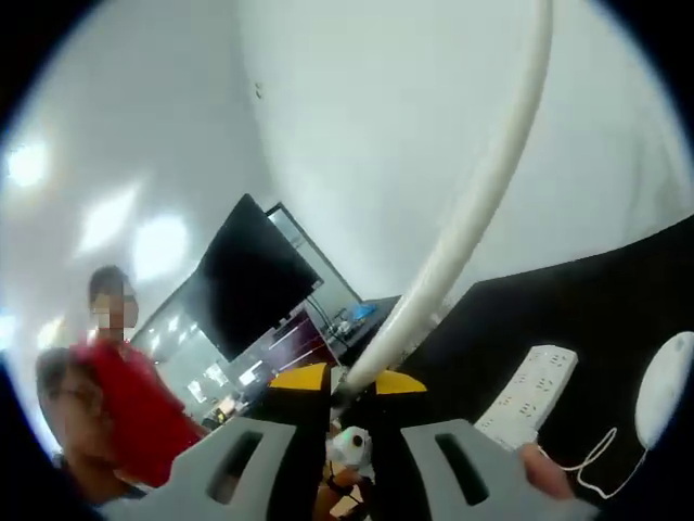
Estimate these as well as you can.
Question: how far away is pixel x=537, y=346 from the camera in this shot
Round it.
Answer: 28 centimetres

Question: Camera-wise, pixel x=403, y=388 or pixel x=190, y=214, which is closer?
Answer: pixel x=403, y=388

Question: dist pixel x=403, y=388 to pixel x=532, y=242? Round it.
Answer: 62 centimetres

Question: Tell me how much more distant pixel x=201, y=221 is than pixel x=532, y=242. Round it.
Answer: 148 centimetres

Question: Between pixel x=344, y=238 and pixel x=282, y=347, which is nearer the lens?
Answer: pixel x=282, y=347

